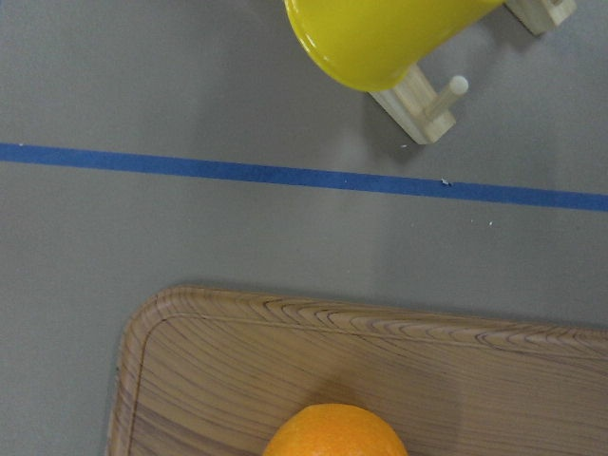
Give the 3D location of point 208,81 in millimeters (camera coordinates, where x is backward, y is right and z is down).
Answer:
(-250, -54, -84)

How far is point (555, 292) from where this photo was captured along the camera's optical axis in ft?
0.840

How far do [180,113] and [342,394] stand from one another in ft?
0.581

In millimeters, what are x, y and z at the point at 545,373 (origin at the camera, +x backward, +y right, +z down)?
(-238, 131, 78)

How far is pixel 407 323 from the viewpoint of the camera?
237mm

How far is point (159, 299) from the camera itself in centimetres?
23.2

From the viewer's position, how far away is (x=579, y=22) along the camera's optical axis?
0.876 feet

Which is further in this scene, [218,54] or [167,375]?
[218,54]

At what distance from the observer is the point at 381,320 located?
9.31 inches

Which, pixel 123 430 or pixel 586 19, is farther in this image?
pixel 586 19

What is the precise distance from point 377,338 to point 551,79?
0.186 metres

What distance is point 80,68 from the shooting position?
0.246m

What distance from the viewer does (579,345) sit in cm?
24.3

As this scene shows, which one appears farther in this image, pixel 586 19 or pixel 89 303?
pixel 586 19

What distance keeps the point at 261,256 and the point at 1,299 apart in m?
0.141

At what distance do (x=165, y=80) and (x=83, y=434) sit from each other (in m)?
0.198

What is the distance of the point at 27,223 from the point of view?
239 mm

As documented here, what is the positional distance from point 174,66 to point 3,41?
96mm

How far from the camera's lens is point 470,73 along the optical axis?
26.0cm

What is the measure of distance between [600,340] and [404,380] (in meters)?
0.116

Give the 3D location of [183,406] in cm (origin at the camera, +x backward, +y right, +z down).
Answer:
(-22.5, -6.1, 9.0)
